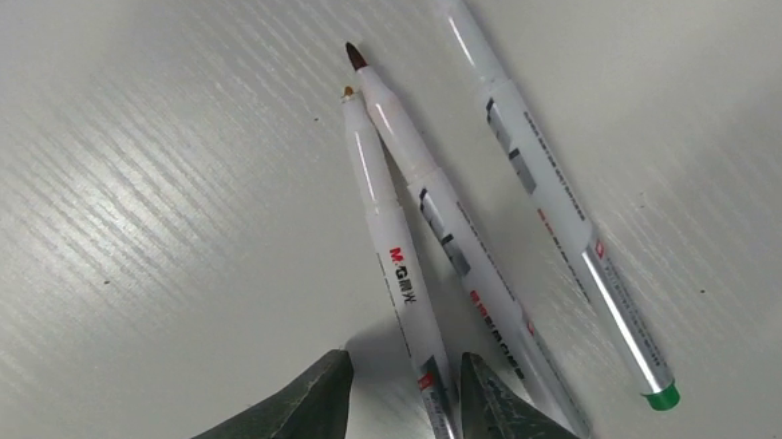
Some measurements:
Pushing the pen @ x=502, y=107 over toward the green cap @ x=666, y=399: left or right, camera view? right
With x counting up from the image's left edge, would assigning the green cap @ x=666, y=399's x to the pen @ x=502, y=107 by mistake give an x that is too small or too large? too large
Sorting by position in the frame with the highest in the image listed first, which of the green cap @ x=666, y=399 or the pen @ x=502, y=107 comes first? the pen
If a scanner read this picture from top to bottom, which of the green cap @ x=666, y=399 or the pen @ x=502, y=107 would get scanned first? the pen
